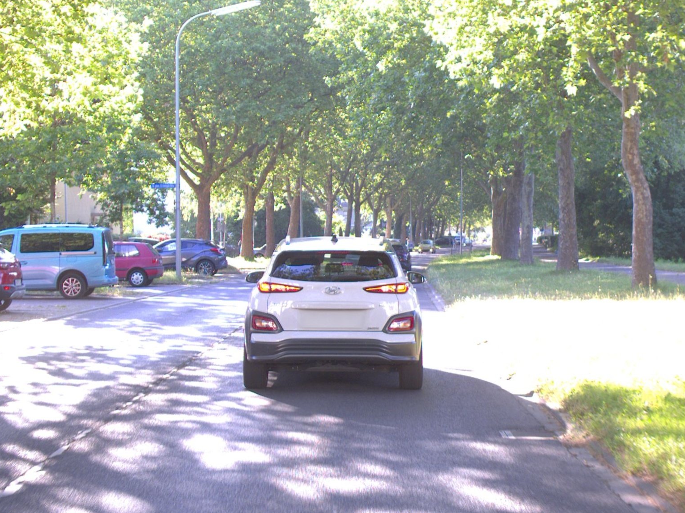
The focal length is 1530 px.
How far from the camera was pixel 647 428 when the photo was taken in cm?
1106

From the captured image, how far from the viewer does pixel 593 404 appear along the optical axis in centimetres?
1295

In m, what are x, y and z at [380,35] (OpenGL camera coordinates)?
(1.09, 6.36, -44.35)

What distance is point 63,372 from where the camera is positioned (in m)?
17.9

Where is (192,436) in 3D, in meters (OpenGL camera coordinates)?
(-1.17, -1.40, -11.97)

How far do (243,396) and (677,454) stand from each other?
19.7 feet

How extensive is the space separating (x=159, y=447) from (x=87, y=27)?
18421 millimetres

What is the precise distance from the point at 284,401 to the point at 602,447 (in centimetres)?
416

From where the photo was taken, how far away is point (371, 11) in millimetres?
44632

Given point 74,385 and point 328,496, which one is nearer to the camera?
point 328,496

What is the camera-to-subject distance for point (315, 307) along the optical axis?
14.5 meters

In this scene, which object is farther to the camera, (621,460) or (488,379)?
(488,379)

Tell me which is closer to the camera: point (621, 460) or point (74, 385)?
point (621, 460)

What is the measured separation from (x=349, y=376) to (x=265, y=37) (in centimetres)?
4846

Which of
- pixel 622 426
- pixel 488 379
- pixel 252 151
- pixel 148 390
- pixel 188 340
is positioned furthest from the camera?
pixel 252 151

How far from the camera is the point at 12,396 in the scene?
49.7 feet

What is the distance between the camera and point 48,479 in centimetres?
991

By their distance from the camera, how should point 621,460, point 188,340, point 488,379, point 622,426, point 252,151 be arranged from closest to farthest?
point 621,460 < point 622,426 < point 488,379 < point 188,340 < point 252,151

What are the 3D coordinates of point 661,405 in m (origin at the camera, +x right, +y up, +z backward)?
(2.56, -1.19, -12.29)

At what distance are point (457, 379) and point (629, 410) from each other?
4973mm

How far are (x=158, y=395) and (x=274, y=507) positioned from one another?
21.9 ft

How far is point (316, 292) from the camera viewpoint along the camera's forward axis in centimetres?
1455

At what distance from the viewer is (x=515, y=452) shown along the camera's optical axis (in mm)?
11048
